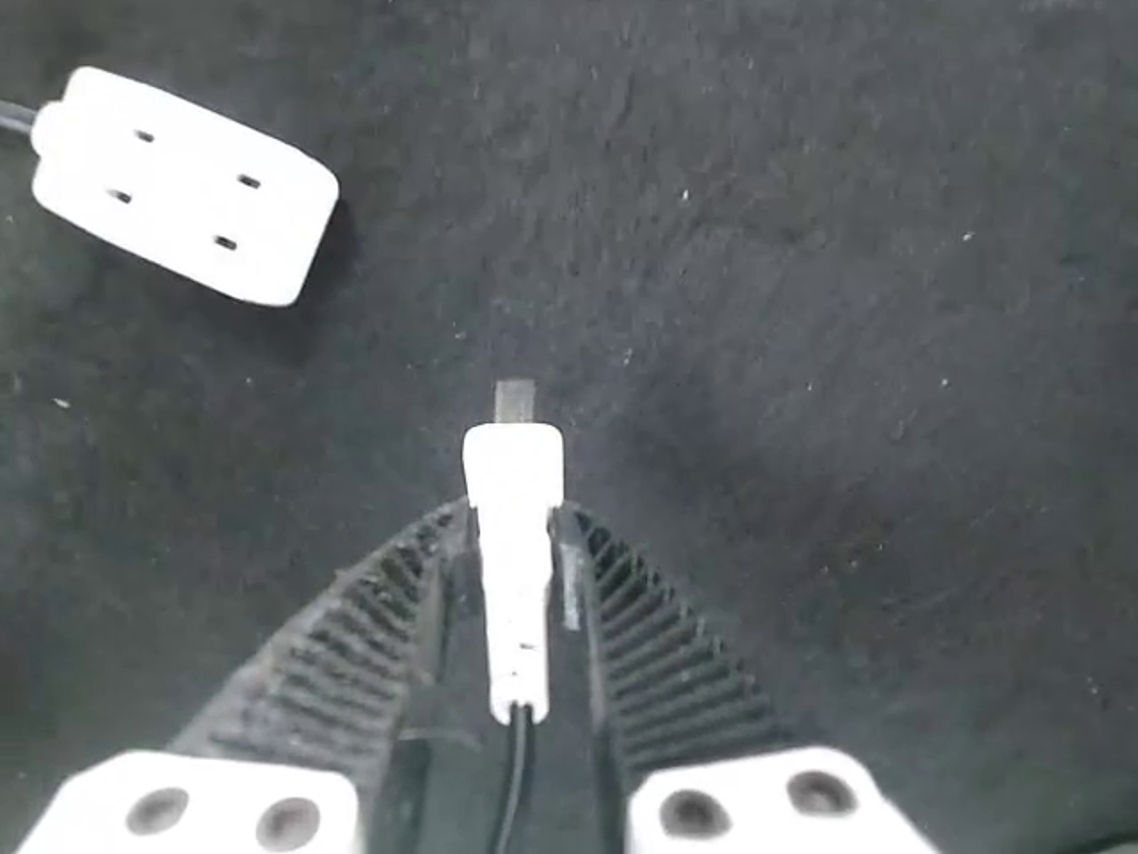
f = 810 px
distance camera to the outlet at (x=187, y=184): 145mm
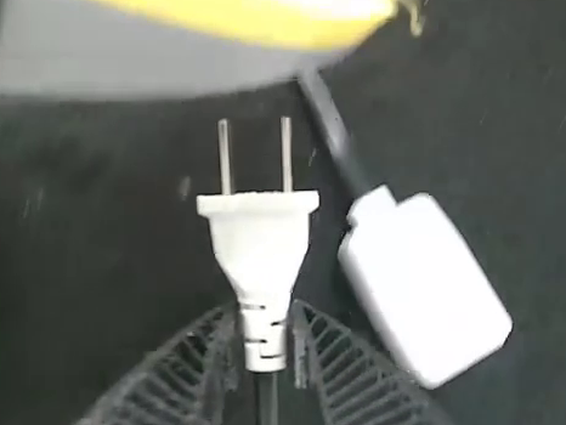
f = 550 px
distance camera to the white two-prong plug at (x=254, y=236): 111mm
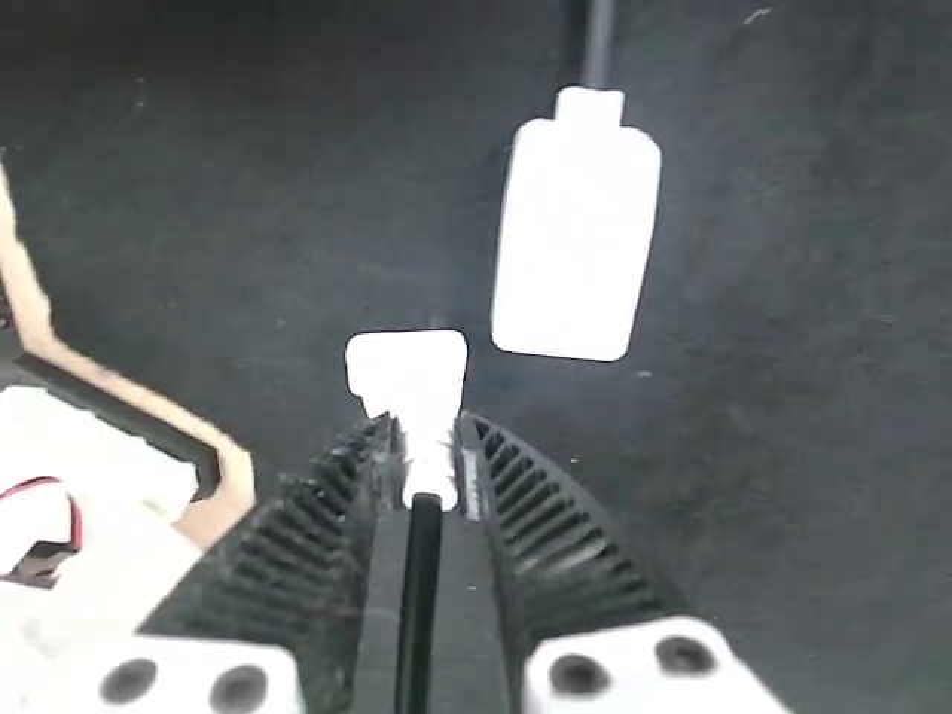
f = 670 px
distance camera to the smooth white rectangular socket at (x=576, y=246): 140mm
